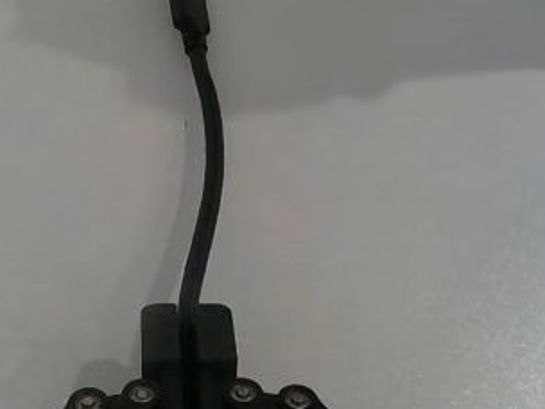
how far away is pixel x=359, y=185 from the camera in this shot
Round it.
21cm

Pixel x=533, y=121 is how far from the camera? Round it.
22cm

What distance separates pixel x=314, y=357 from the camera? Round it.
19cm

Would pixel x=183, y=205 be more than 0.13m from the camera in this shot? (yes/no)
Yes

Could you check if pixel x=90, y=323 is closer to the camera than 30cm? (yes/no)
Yes

